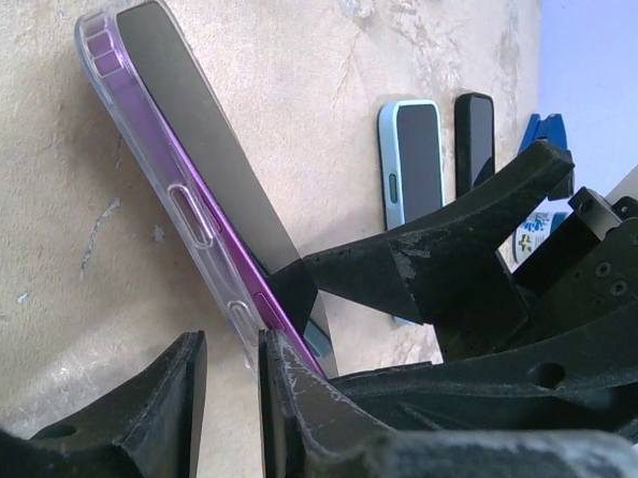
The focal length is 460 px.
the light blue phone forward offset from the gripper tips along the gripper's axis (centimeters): 19
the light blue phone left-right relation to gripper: right
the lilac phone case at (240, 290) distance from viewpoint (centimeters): 14
